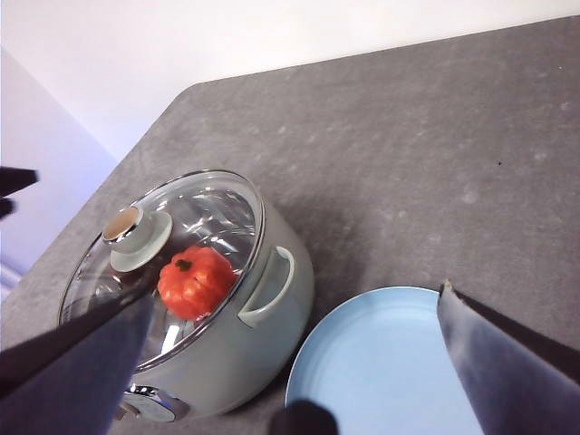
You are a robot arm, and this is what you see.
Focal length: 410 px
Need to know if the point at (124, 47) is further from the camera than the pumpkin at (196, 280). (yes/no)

yes

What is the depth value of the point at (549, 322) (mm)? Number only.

345

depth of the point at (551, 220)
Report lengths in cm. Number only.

39.8

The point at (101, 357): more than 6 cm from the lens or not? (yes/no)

yes

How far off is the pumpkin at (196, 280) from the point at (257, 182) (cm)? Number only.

26.7

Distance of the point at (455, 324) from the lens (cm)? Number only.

10.7

